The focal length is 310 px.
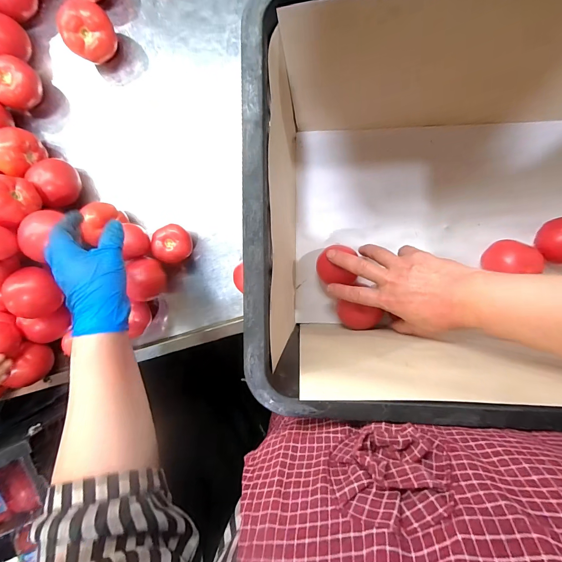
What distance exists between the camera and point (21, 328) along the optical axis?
1.595ft

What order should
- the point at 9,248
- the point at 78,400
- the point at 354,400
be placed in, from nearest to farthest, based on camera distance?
the point at 354,400, the point at 78,400, the point at 9,248

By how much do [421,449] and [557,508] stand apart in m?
0.06

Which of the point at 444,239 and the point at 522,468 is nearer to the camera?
the point at 522,468

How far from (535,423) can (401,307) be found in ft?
0.54

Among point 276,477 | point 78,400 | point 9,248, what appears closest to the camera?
point 276,477

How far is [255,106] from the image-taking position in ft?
0.76

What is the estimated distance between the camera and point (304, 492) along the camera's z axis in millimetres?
203

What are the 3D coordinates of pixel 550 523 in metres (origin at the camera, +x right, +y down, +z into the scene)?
(0.123, 0.110, 0.151)

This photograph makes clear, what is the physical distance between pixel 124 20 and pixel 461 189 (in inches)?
23.55

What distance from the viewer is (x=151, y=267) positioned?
0.47 metres

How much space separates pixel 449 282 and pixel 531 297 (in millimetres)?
73

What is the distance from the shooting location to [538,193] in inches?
17.58

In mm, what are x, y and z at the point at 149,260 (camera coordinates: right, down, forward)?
(-207, -34, 487)

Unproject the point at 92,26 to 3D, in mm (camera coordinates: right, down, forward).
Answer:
(-285, -384, 448)

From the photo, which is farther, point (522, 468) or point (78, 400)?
point (78, 400)

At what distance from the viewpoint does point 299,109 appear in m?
0.39

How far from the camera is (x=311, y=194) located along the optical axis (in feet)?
1.54

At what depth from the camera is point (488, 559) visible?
146 millimetres

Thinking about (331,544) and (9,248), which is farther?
(9,248)

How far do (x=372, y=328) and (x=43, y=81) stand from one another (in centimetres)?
67.4

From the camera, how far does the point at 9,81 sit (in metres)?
0.46

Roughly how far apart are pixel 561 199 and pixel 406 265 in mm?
269
